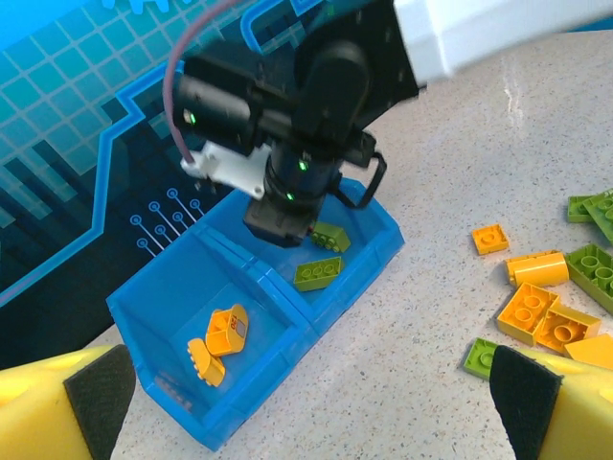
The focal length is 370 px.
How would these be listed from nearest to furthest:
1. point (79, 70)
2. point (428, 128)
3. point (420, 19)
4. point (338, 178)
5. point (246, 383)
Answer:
point (420, 19) < point (338, 178) < point (246, 383) < point (79, 70) < point (428, 128)

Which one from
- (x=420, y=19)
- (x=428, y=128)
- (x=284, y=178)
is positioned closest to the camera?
(x=420, y=19)

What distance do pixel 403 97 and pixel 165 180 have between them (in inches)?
19.73

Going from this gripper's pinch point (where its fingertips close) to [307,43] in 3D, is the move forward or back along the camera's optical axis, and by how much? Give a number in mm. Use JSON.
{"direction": "forward", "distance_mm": 112}

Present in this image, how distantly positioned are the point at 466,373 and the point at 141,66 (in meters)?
0.580

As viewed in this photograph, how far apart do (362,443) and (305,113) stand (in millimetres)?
285

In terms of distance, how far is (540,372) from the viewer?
2.91 inches

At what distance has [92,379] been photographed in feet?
0.255

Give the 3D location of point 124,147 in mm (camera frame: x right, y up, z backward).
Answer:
(-283, 128, -574)

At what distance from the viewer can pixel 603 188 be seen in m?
0.410

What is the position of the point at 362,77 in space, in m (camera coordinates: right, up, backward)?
(0.030, 0.082, -0.200)

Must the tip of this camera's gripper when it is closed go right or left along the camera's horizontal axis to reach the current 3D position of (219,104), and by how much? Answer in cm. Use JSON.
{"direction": "left", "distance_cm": 6.0}

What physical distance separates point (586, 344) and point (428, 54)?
248 millimetres

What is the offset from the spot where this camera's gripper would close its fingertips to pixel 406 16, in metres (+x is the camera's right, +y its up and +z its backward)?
(0.050, 0.142, -0.095)

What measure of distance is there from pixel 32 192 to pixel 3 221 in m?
0.058

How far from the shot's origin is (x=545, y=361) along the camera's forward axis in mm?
79

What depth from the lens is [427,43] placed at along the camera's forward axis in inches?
7.61

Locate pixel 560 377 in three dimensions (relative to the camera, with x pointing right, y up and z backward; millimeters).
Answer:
(49, -28, -71)

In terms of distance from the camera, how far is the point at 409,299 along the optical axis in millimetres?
419

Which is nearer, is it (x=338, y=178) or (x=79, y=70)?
(x=338, y=178)

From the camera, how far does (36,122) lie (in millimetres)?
511

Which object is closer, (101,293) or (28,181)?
(28,181)

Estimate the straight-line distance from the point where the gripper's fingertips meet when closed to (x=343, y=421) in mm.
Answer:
300

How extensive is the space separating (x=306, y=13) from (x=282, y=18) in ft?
0.161

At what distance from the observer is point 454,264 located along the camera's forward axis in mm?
426

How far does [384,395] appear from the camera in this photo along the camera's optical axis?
0.352 meters

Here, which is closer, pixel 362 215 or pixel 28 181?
pixel 362 215
